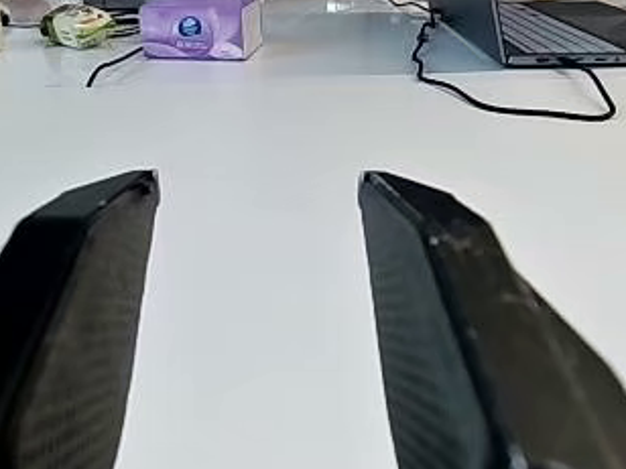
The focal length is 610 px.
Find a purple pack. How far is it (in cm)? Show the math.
Position in the image: (183, 27)
Edges: (141, 27), (261, 27)
Span in the image = 261 - 141 = 120 px
Actual span: about 13.4 cm
Distance = focal length * actual span / span in the image = 610 * 13.4 / 120 = 68.1 cm
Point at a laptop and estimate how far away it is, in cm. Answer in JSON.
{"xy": [523, 35], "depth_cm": 70.7}
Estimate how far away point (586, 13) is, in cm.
83.9
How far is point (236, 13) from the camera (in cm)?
65.7
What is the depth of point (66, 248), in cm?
6.9
